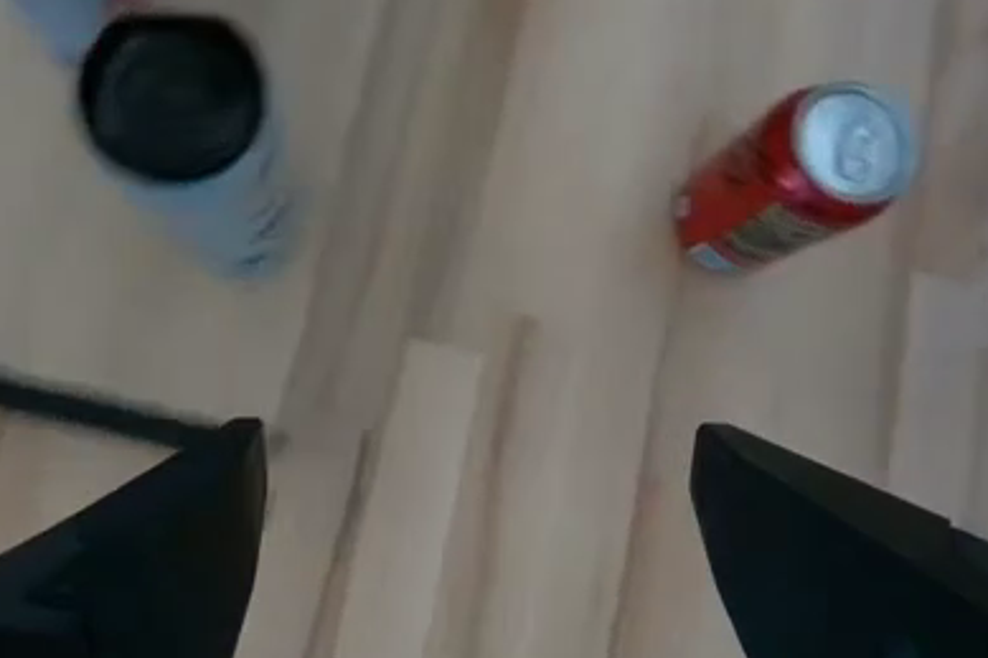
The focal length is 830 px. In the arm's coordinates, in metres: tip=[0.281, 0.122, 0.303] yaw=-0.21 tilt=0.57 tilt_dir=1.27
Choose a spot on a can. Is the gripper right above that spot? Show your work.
Can: pixel (808, 176)
Spot straight below the gripper: (413, 500)
Offset right in the image ~ 0.160 m
Offset up in the image ~ 0.129 m
Image right, in the arm's axes = (cos(yaw), sin(yaw)) = (cos(-0.21), sin(-0.21)) = (0.978, -0.208)
Image up, in the arm's axes = (-sin(yaw), cos(yaw)) = (0.208, 0.978)
Move = offset right * image right + offset up * image up = 0.160 * (0.978, -0.208) + 0.129 * (0.208, 0.978) = (0.183, 0.093) m
Goal = tip + move = (0.281, 0.122) + (0.183, 0.093) = (0.464, 0.215) m
Length of the move = sqrt(0.183**2 + 0.093**2) = 0.205 m
Lined up (within 0.02 m)? 0.205 >= 0.02, so no
